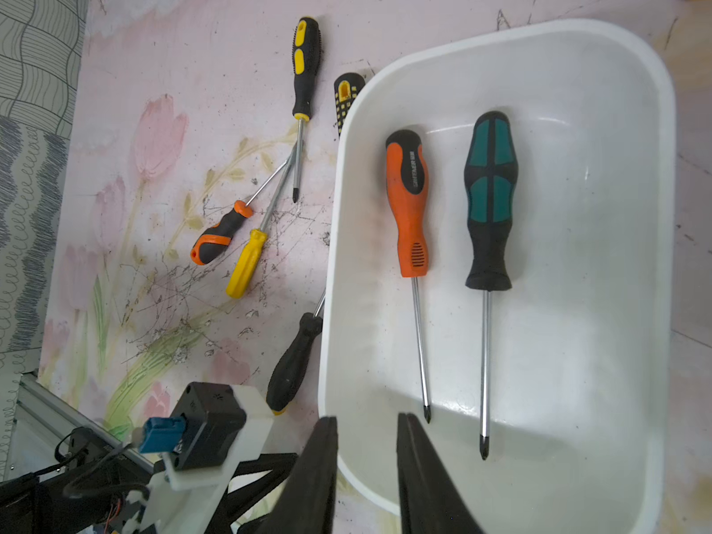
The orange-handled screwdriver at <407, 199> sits 21 cm from the camera.
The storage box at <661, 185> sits 12 cm from the camera.
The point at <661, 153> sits 12 cm from the camera.
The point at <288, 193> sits 30 cm from the camera.
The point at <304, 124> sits 29 cm from the camera.
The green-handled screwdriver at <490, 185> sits 18 cm from the camera.
